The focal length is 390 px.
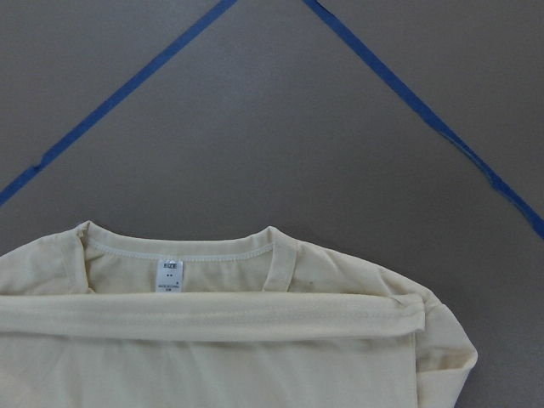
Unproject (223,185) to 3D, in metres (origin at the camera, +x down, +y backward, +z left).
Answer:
(-0.014, -0.313, 0.040)

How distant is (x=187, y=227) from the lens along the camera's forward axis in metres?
0.310

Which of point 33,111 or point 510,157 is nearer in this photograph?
point 510,157

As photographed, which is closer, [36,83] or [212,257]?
[212,257]

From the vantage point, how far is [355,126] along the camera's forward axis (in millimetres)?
309

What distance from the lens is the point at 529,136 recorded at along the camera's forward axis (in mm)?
293

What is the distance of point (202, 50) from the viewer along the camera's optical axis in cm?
33.3

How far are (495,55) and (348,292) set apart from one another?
21.7cm

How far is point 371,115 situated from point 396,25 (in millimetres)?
79

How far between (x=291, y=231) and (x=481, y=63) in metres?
0.198

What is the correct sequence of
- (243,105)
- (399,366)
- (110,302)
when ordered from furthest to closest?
(243,105)
(110,302)
(399,366)

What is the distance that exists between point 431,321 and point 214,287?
6.18 inches

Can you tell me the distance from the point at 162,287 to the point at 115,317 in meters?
0.040

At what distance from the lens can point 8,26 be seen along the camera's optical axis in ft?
1.162

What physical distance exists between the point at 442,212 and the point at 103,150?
0.274 m

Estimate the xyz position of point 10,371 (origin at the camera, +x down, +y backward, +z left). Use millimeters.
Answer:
(131, -305, 205)

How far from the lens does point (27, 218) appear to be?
0.325 metres

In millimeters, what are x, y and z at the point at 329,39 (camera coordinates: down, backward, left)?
(-134, -322, -46)

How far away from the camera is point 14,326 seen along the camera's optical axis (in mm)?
310

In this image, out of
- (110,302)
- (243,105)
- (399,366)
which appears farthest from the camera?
(243,105)

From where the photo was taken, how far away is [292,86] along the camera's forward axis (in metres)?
0.319

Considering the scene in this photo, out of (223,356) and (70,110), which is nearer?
(223,356)

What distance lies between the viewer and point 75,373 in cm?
30.1
